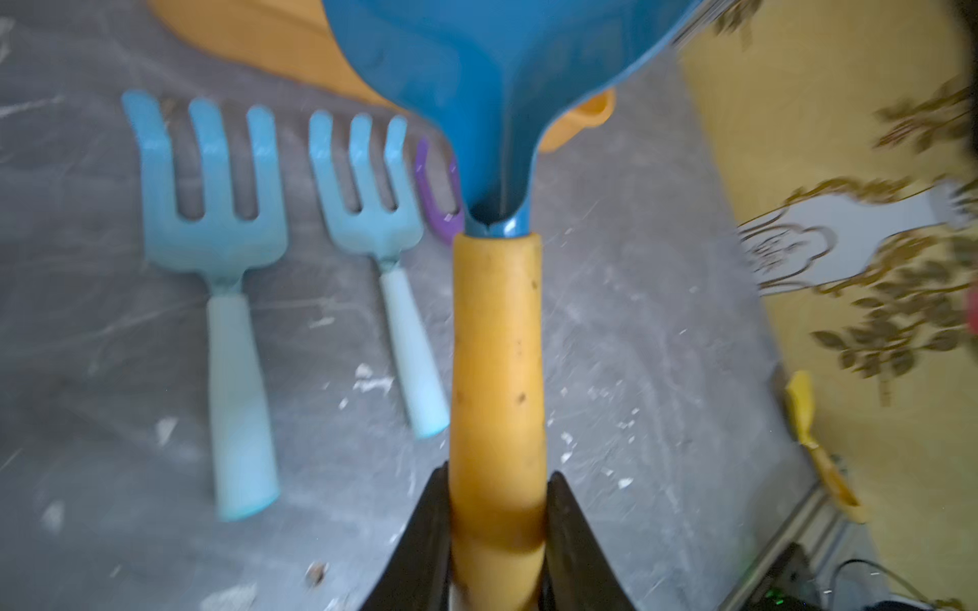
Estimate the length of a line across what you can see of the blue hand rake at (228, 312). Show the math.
Real size ≈ 20.3 cm
Opposite edges: (196, 99), (259, 510)
Apparent size = √((259 − 196)² + (510 − 99)²) = 416 px
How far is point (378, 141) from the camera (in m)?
0.267
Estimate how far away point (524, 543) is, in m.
0.069
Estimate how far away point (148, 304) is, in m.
0.178
